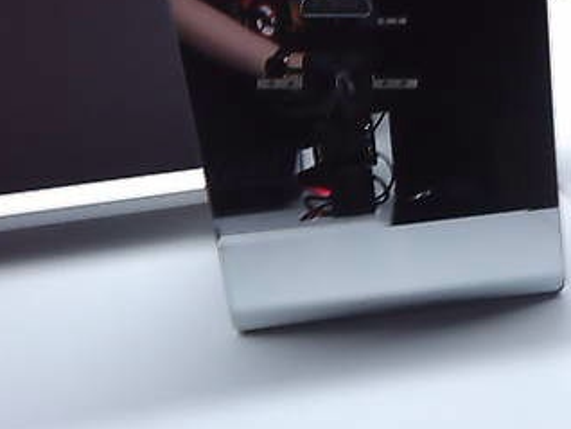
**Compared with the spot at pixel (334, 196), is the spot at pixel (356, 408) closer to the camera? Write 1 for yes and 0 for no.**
1

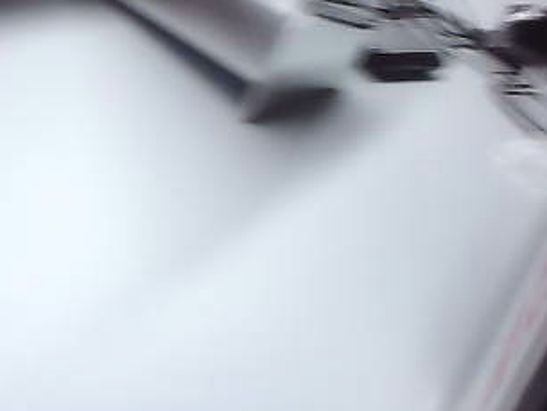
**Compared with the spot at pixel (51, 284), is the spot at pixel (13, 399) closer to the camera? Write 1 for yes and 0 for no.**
1

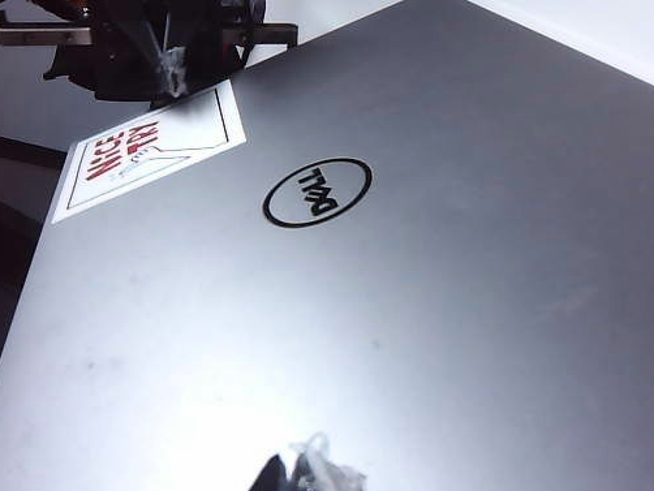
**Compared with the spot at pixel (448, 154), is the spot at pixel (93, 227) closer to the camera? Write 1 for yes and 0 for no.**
0

